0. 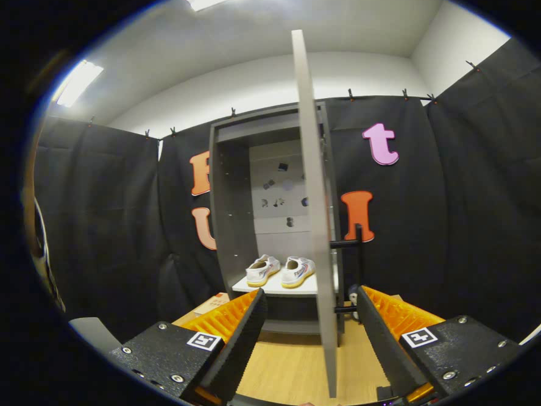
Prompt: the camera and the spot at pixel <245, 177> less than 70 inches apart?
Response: yep

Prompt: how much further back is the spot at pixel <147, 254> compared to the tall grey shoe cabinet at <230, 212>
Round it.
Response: approximately 15 inches

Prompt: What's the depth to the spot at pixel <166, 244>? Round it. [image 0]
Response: approximately 47 inches

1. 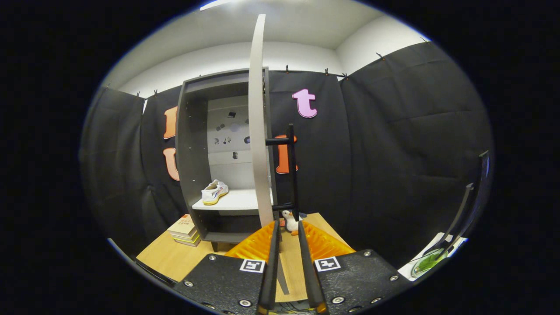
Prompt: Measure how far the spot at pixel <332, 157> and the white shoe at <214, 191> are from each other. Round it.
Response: approximately 33 inches

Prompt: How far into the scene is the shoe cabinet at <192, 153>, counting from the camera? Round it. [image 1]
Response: approximately 21 inches

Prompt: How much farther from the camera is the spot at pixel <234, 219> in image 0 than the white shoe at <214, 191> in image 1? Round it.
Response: 7 inches

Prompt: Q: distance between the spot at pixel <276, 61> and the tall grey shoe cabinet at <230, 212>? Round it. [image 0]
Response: approximately 60 inches

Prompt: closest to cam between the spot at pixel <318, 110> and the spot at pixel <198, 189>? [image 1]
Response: the spot at pixel <198, 189>

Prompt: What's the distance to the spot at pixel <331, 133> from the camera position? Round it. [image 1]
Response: approximately 40 inches

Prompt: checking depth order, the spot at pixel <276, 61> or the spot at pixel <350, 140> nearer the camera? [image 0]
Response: the spot at pixel <350, 140>

